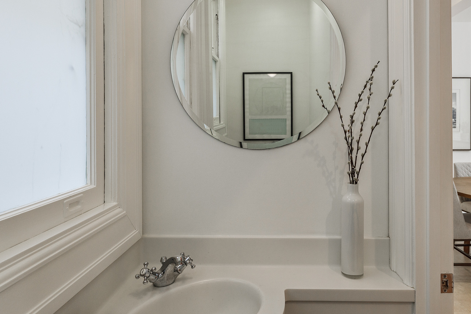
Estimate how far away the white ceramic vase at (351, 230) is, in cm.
109.2
